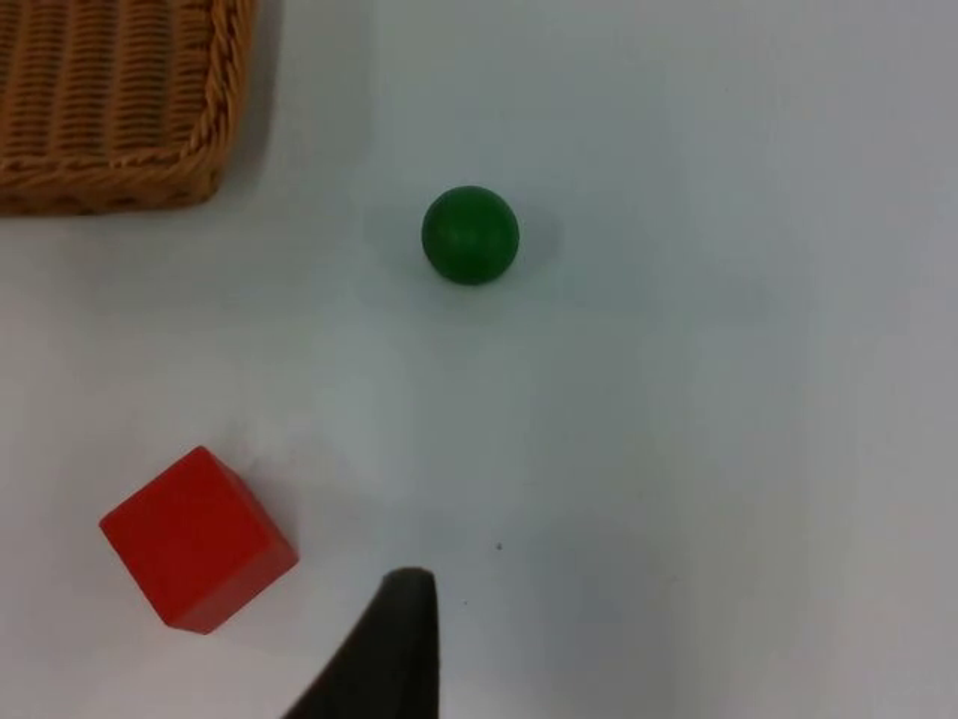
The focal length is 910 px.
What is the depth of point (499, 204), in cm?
40.3
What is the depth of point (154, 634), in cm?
37.6
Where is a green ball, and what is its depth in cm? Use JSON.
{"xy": [470, 234], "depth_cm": 39.6}
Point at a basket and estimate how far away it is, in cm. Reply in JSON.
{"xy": [195, 164], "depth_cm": 37.4}
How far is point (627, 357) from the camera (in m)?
0.414
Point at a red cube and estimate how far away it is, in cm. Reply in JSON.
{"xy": [198, 539], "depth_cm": 34.1}
